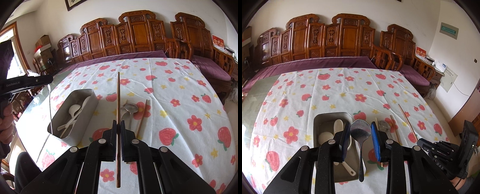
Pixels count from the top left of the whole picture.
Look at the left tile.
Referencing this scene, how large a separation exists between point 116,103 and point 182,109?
228mm

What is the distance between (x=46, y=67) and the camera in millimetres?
1382

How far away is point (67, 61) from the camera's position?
1559 millimetres

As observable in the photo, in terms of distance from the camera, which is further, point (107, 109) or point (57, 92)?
point (57, 92)

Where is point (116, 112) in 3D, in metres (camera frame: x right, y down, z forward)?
(-0.006, 0.038, 0.292)

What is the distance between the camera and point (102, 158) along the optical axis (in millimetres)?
65

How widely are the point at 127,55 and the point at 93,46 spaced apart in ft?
2.12

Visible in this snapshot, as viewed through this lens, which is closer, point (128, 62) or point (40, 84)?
point (40, 84)

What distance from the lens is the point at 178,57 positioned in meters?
0.57

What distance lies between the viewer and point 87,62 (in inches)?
50.31

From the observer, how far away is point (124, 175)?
0.15 metres

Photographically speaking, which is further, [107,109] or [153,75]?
[153,75]

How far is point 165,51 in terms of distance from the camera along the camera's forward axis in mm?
952

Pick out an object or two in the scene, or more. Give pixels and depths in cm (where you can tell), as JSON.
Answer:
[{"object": "chopstick", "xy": [118, 97]}, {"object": "tablecloth", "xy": [178, 89], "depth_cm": 29.9}]

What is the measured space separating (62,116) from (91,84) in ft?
0.77

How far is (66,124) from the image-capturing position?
0.893ft

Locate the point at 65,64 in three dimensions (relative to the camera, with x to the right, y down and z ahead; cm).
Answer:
(-111.7, -76.1, 160.3)

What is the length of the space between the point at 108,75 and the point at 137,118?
1.096 feet
